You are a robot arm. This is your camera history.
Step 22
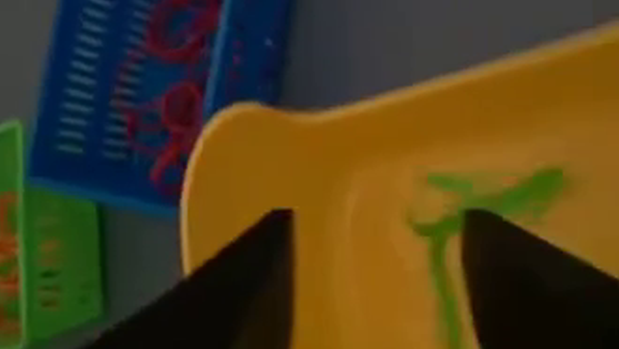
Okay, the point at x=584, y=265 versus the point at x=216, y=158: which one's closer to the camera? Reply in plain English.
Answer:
Measured from the camera, the closer of the point at x=584, y=265 and the point at x=216, y=158 is the point at x=584, y=265.
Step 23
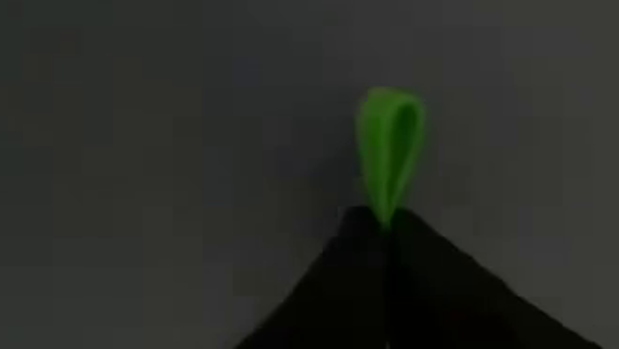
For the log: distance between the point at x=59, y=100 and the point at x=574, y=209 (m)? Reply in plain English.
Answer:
The point at x=59, y=100 and the point at x=574, y=209 sit about 0.101 m from each other.
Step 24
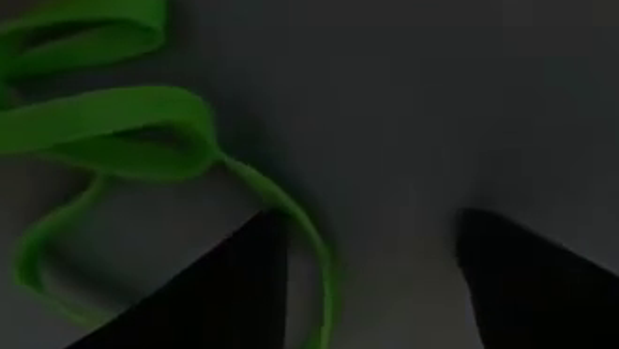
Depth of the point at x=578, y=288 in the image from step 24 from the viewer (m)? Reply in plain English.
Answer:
The point at x=578, y=288 in the image from step 24 sits 0.073 m from the camera.
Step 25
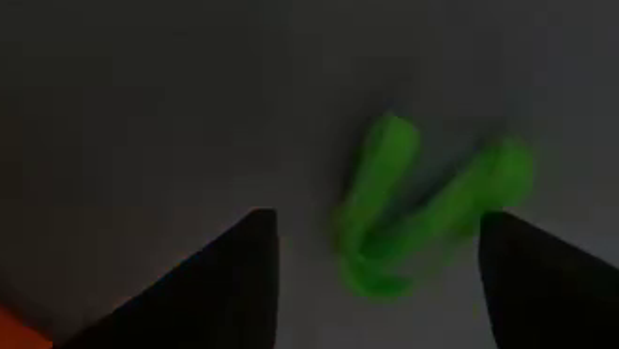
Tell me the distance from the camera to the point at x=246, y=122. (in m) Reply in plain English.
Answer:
The range from the camera to the point at x=246, y=122 is 0.126 m.
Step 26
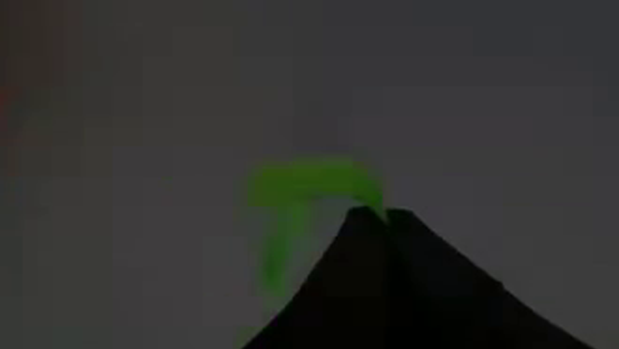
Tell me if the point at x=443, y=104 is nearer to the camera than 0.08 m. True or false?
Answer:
false
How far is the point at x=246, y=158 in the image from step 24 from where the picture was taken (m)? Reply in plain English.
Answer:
The point at x=246, y=158 in the image from step 24 sits 0.106 m from the camera.
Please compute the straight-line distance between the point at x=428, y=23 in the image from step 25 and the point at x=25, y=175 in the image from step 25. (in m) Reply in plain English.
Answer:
The real-world distance between the point at x=428, y=23 in the image from step 25 and the point at x=25, y=175 in the image from step 25 is approximately 0.090 m.
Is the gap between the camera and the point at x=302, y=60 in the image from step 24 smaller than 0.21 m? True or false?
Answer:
true
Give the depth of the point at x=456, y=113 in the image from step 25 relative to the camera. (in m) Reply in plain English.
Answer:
The scene depth at the point at x=456, y=113 in the image from step 25 is 0.125 m.
